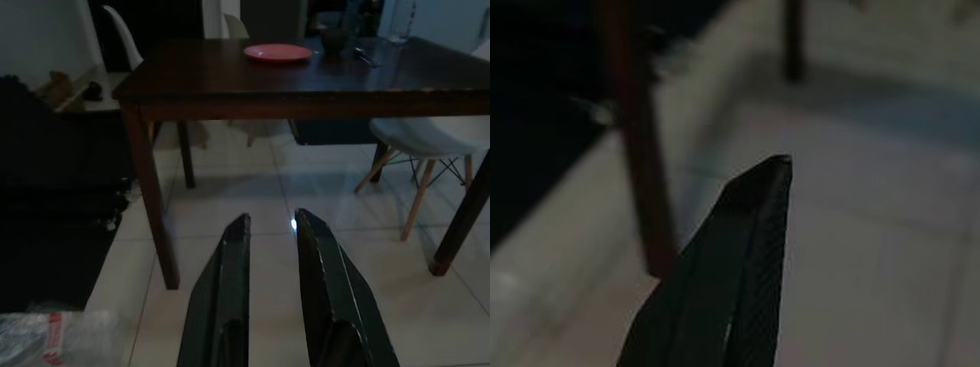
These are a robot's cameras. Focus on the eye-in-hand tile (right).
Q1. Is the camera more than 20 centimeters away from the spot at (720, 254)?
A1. no

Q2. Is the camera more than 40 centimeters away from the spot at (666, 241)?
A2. yes

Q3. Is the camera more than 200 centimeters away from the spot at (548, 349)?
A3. no

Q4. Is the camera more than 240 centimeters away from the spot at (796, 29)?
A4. no

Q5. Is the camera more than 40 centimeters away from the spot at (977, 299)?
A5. yes

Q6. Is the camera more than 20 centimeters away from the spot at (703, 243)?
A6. no

